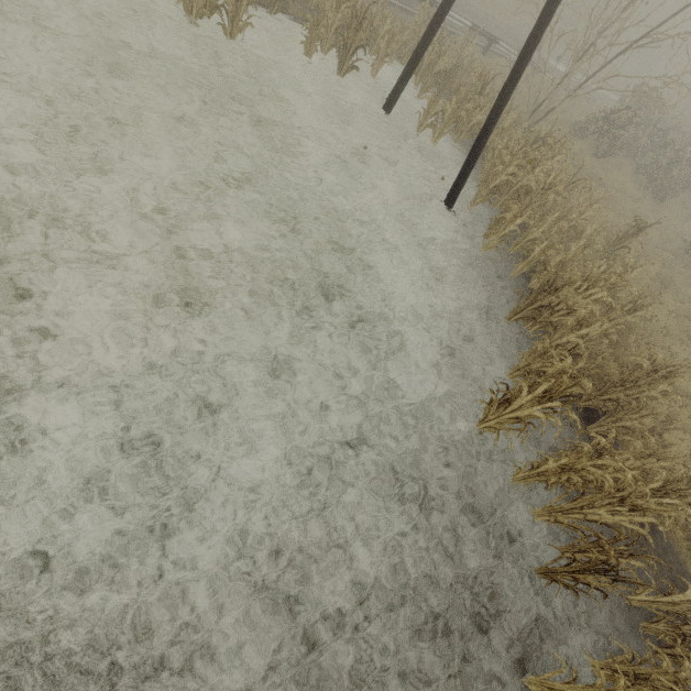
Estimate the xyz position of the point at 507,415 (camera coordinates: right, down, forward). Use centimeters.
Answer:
(250, 108, 541)

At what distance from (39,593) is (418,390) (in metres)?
5.06

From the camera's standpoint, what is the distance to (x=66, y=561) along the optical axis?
3278mm

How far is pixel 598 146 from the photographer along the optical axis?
17.6 metres

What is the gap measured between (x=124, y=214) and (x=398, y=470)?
5.59 metres

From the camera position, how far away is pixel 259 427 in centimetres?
459

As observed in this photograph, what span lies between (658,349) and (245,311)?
36.4 ft

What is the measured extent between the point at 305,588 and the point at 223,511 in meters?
1.25

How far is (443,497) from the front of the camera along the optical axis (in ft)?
17.0

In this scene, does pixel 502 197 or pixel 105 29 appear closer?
pixel 105 29

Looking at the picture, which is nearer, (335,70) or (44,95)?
(44,95)

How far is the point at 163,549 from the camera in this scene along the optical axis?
11.8 ft

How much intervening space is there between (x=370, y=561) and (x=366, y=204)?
6.92 metres

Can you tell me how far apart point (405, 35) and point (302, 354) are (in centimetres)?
1289

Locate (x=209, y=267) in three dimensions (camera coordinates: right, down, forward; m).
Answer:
(-2.11, -1.21, 5.48)

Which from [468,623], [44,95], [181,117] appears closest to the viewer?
[468,623]

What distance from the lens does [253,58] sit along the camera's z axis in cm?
902

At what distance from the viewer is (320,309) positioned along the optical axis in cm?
596

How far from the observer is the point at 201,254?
554 centimetres

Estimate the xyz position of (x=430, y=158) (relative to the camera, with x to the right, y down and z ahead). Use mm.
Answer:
(2528, -5518, 10379)

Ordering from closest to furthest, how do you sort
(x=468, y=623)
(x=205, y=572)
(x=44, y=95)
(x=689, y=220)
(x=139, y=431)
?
(x=205, y=572), (x=139, y=431), (x=468, y=623), (x=44, y=95), (x=689, y=220)

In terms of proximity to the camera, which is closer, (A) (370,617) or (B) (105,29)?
(A) (370,617)

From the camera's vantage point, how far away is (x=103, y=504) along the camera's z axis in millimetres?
3585
